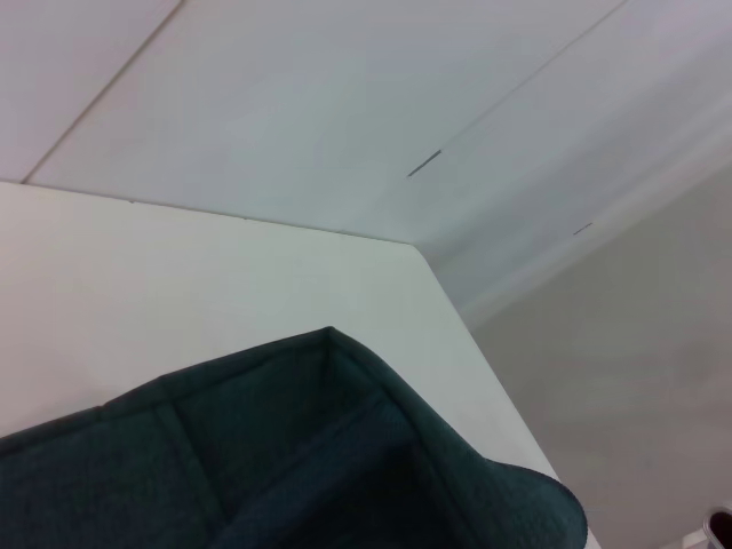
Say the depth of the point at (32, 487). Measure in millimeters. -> 324
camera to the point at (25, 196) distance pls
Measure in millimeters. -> 444
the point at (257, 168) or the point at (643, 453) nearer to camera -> point at (257, 168)
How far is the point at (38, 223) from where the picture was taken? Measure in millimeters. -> 439
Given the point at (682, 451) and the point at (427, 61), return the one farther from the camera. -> point at (682, 451)
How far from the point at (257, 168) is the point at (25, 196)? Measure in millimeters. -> 183
